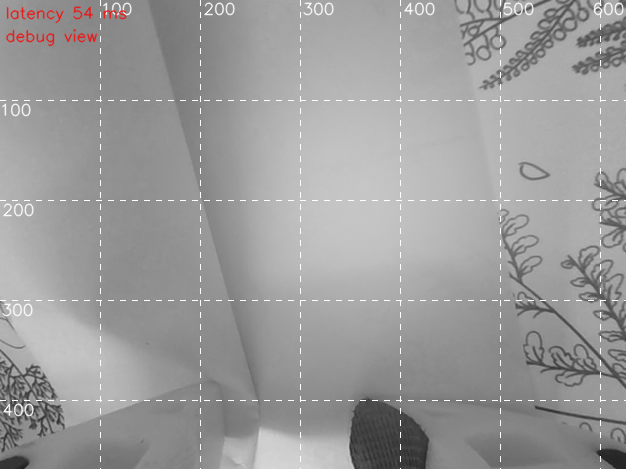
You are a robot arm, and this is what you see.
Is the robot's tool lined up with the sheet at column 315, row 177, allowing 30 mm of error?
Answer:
no
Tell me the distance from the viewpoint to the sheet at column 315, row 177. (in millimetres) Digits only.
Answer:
77
